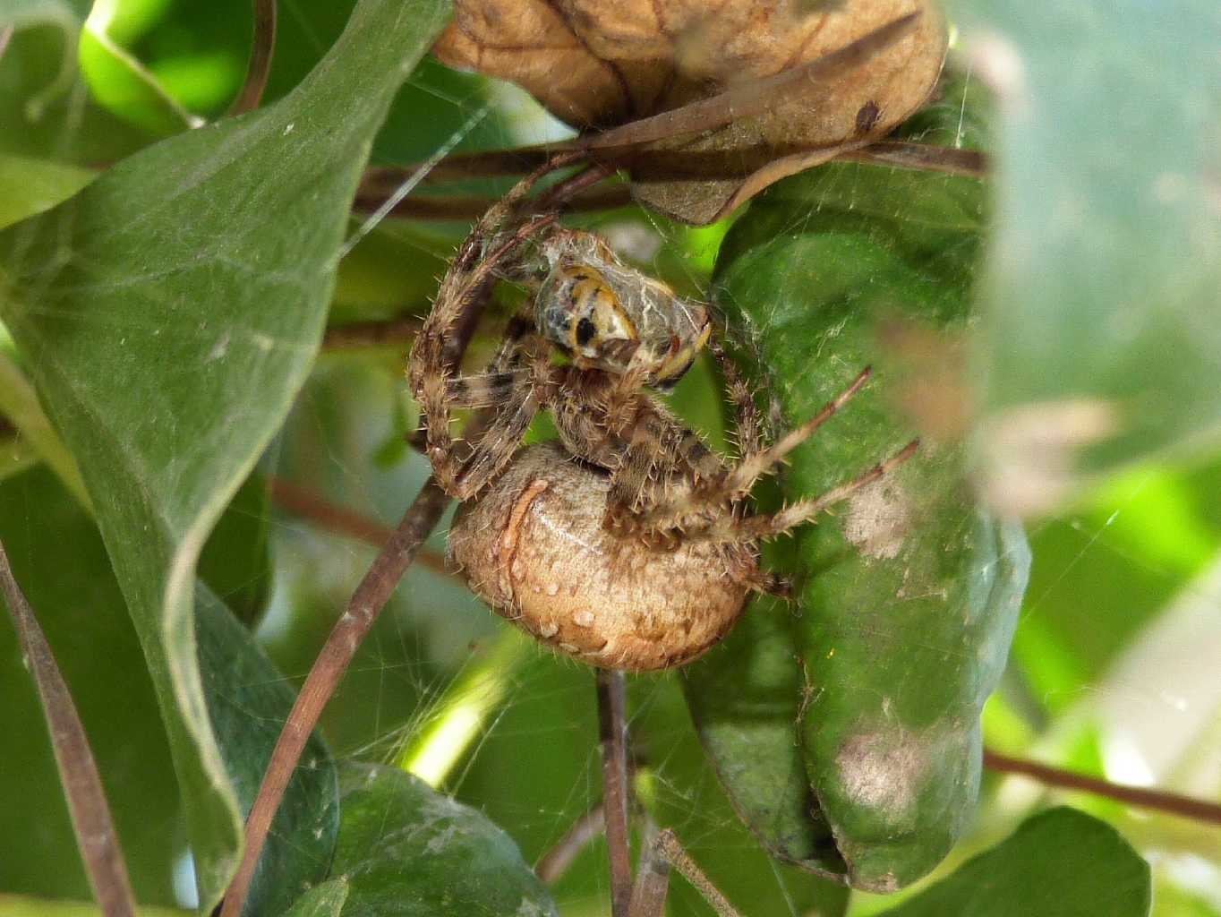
The thin branch @ (647, 165) closer than the spot at pixel (357, 298)? (yes/no)
=> Yes
Range to the green leaf @ (894, 534), in centimetres? Leave out the unit.
=> 7.7
Estimate depth: the brown twig @ (751, 93). I need it in centimetres. Leave out the unit.
=> 7.5
How far does the spot at pixel (1136, 114) lie from the point of view of this shot, in centimetres? Leave out the unit.
=> 5.5
